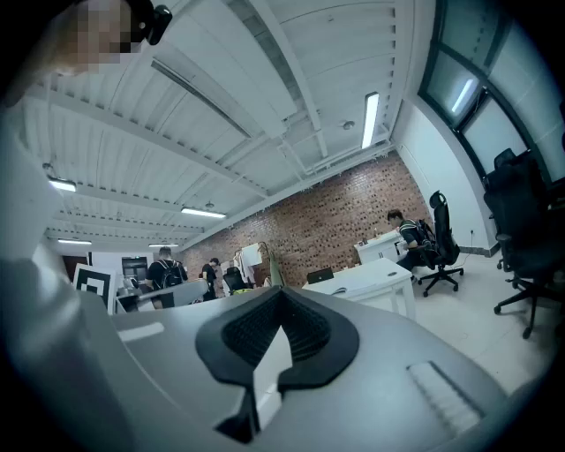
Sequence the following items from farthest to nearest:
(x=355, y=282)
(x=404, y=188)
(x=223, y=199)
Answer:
(x=223, y=199) > (x=404, y=188) > (x=355, y=282)

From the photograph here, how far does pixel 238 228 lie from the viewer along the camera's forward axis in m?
3.829

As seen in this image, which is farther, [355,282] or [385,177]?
[385,177]

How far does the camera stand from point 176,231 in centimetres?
381.4

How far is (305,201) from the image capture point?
3058mm

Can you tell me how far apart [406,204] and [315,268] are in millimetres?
2360

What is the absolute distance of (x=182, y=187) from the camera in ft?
7.440

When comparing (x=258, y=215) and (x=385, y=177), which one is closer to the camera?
(x=385, y=177)

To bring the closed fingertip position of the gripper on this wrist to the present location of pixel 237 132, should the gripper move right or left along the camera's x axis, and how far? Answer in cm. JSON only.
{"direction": "left", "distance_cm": 64.8}

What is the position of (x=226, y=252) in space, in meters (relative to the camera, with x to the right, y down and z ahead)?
(-1.789, 0.973, 3.955)

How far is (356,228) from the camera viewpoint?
2528 mm

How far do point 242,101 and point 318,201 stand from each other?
236.1 centimetres

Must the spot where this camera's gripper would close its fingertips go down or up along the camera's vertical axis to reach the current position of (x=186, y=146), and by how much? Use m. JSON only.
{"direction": "up", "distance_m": 1.143}

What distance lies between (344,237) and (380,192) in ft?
3.995

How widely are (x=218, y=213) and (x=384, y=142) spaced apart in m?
4.276

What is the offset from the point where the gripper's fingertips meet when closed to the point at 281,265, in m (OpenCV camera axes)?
(-0.042, 1.000, 3.045)

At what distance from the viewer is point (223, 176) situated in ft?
7.166

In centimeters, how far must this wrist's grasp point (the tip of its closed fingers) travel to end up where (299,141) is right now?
218.5

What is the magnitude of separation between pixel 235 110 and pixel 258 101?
0.261 meters

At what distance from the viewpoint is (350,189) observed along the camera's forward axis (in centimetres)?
263.8

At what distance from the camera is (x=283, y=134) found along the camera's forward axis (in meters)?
1.907

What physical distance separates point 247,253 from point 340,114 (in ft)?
10.992

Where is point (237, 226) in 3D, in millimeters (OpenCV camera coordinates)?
(-1386, 130, 3874)

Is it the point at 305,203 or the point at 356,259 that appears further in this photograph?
the point at 305,203

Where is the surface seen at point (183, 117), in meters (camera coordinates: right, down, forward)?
(-1.192, -1.245, 1.116)

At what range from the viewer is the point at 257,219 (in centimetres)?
358.3

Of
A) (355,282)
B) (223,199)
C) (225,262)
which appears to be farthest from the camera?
(225,262)
